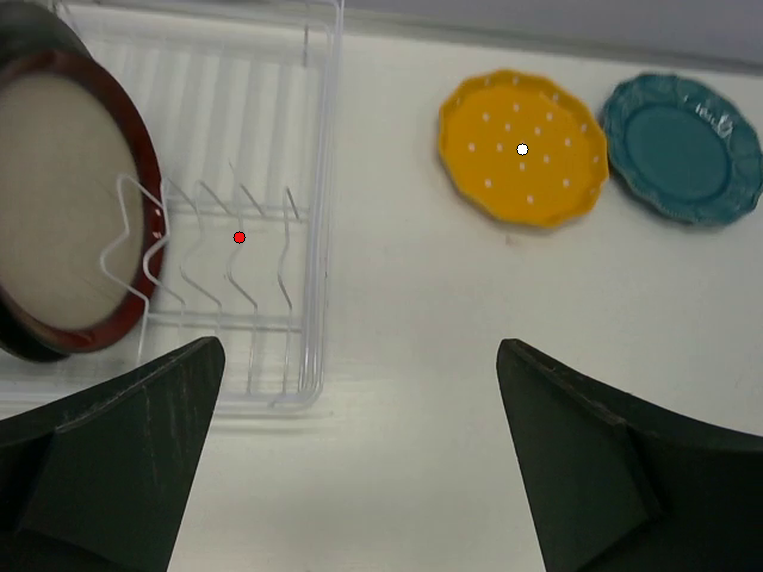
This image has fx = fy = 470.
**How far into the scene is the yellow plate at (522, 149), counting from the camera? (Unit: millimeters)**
508

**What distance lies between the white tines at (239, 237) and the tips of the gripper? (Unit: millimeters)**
325

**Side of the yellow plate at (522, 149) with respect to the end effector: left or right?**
right

